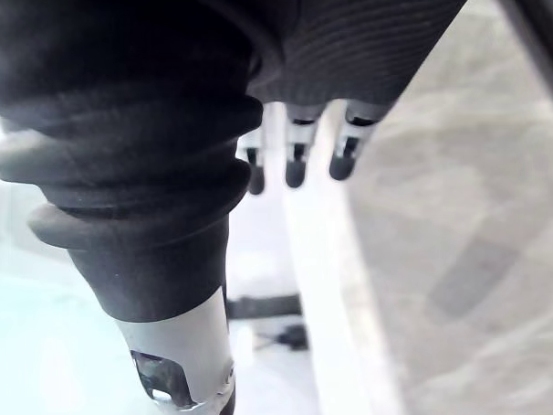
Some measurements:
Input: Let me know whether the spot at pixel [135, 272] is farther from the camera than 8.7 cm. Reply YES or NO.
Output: NO.
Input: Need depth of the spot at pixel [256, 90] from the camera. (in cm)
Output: 7 cm.
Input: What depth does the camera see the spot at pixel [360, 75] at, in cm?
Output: 7 cm.
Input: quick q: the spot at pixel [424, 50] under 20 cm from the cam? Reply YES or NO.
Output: YES.
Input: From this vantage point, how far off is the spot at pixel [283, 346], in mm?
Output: 580 mm.
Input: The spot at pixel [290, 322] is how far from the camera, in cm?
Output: 59 cm.
